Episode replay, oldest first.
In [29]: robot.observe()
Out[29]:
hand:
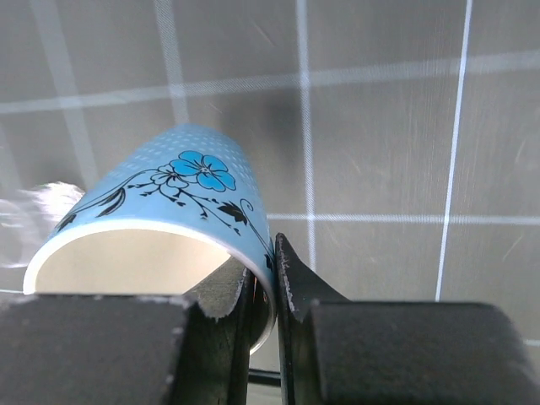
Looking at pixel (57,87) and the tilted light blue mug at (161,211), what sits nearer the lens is the tilted light blue mug at (161,211).
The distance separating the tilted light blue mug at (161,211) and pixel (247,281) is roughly 3.1 cm.
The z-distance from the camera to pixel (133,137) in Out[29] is 29.1 cm.
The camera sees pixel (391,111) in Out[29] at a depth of 23.3 cm.
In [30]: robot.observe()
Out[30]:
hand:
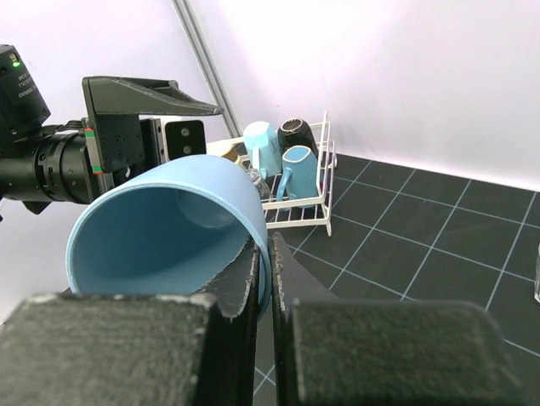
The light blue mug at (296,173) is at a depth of 61.5 cm.
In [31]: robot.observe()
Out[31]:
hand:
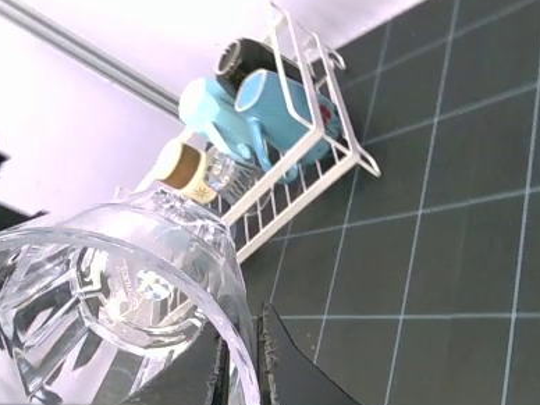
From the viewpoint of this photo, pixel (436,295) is 48.4 cm away.
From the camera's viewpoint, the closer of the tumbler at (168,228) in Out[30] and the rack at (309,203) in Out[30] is the tumbler.
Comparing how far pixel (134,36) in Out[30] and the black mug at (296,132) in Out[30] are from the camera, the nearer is the black mug at (296,132) in Out[30].
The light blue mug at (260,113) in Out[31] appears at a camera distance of 60.0 cm.
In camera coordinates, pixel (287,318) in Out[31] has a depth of 63.5 cm.
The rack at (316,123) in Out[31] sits 55.7 cm from the camera.
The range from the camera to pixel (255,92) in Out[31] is 59.9 cm.
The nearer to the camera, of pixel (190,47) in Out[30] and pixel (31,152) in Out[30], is pixel (31,152) in Out[30].
